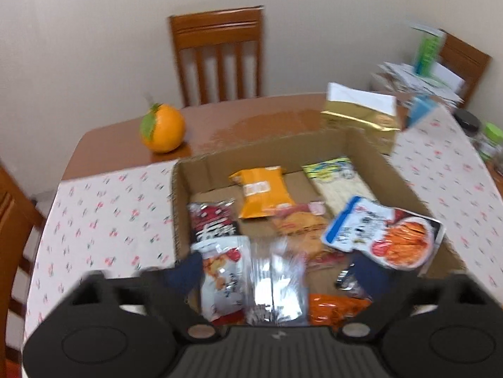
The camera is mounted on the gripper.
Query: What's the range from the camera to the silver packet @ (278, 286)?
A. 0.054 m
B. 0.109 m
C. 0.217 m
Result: C
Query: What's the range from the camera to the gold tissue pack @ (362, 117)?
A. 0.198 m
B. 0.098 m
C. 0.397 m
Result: C
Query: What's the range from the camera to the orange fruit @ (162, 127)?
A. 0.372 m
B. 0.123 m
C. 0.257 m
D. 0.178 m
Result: A
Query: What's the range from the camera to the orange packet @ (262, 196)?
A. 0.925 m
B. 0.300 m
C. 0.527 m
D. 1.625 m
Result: B
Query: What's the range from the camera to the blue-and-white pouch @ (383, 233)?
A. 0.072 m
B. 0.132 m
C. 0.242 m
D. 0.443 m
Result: C
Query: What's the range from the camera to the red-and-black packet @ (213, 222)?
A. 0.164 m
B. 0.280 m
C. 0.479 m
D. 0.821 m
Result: B
